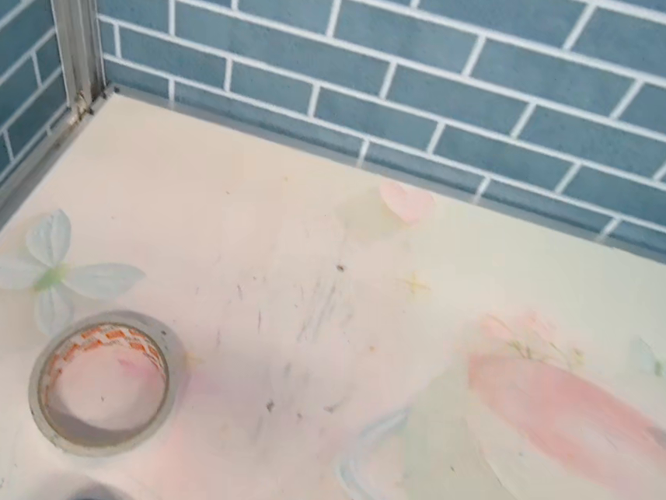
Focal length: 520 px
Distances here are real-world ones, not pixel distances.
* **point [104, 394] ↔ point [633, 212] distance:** 20.0 inches
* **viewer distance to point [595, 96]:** 19.4 inches
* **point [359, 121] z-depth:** 21.7 inches
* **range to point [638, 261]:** 21.4 inches
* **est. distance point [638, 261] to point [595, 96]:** 6.0 inches
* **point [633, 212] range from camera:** 22.3 inches
